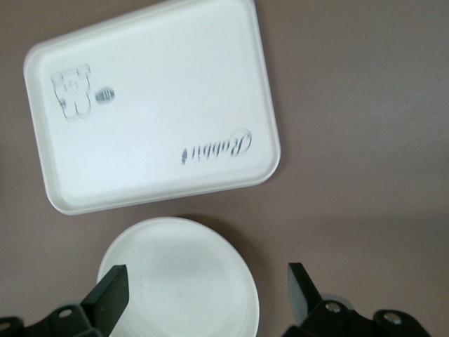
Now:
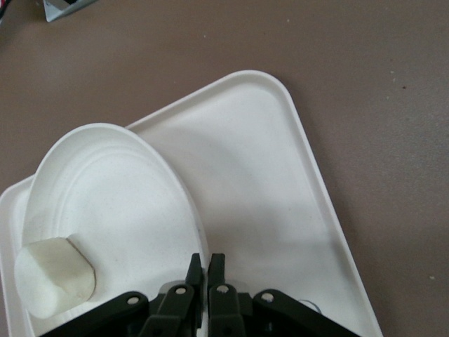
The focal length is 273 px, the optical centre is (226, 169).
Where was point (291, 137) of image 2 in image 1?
[250, 34]
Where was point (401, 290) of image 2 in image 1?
[293, 125]
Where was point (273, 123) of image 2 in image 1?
[241, 24]
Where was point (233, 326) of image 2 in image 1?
on the gripper
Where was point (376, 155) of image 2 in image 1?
[294, 51]
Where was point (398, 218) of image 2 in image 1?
[299, 87]
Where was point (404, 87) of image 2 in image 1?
[316, 13]
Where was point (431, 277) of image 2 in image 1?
[308, 118]
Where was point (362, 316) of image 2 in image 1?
[271, 137]
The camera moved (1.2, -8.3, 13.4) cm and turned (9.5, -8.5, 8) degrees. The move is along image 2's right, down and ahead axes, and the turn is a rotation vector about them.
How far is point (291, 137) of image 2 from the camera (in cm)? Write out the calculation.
Same point in image 1: (250, 34)
Lens distortion: small
With the camera's turn undone = (250, 34) rotated by (-9.5, 8.5, -8) degrees = (273, 80)
Shift in y = 80 - 137 = -57 px
Pixels from centre = 80 - 169 = -89 px
Depth = (focal length * move down - pixels from centre * move ahead) / shift = (273 * (-8.3) - (-89) * 13.4) / (-57) = (-2265.9 - (-1192.6)) / (-57) = -1073.3 / (-57) = 18.8 cm
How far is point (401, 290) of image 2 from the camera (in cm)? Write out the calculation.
Same point in image 1: (293, 125)
Lens distortion: small
With the camera's turn undone = (293, 125) rotated by (-9.5, 8.5, -8) degrees = (332, 158)
Shift in y = 158 - 290 = -132 px
Pixels from centre = 158 - 169 = -11 px
Depth = (focal length * move down - pixels from centre * move ahead) / shift = (273 * (-8.3) - (-11) * 13.4) / (-132) = (-2265.9 - (-147.4)) / (-132) = -2118.5 / (-132) = 16.0 cm
